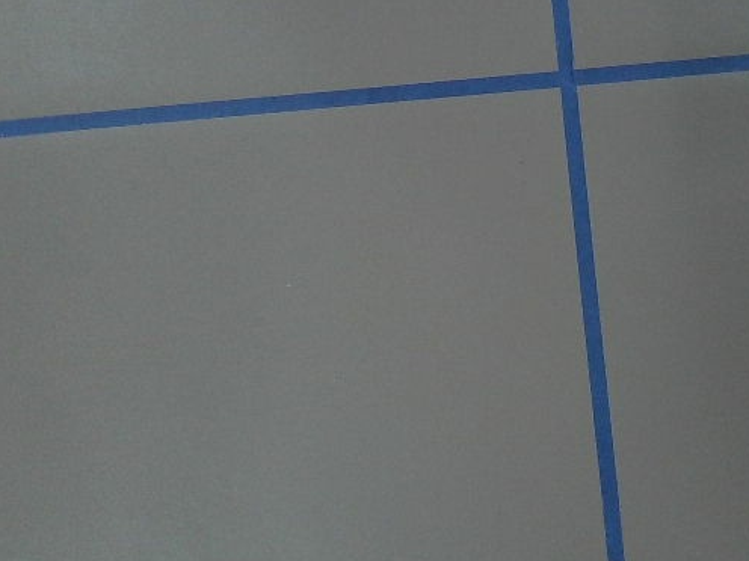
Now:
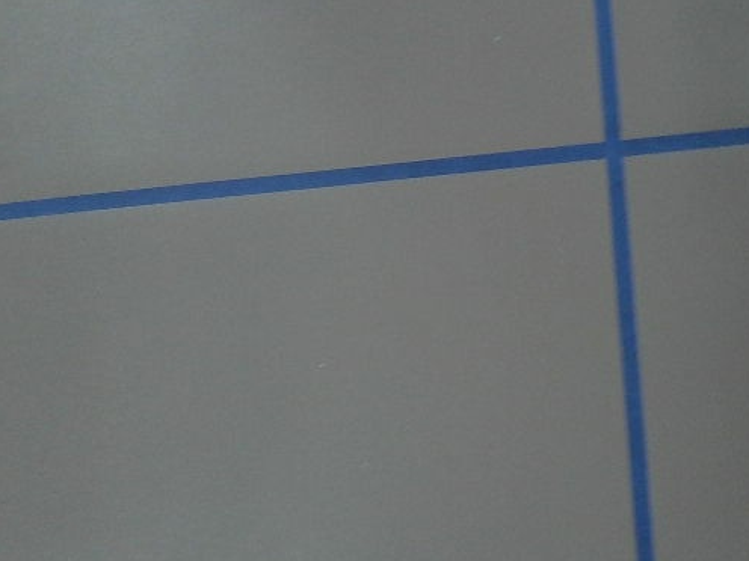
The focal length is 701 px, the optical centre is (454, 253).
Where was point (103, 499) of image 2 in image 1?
[657, 302]
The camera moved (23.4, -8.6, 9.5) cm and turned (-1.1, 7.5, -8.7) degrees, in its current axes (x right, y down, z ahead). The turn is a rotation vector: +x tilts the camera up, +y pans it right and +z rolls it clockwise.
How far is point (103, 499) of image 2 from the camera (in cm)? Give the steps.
Same point in image 1: (657, 302)
Lens distortion: small
Without the rotation = (657, 302) rotated by (1.1, -7.5, 8.7) degrees = (552, 310)
Disparity in x = 552 - 103 = 449 px
Pixels from centre = 552 - 454 = 98 px
Depth = (focal length * move right - pixels from centre * move ahead) / disparity = (701 * 23.4 - 98 * 9.5) / 449 = (16403.4 - 931) / 449 = 15472.4 / 449 = 34.5 cm
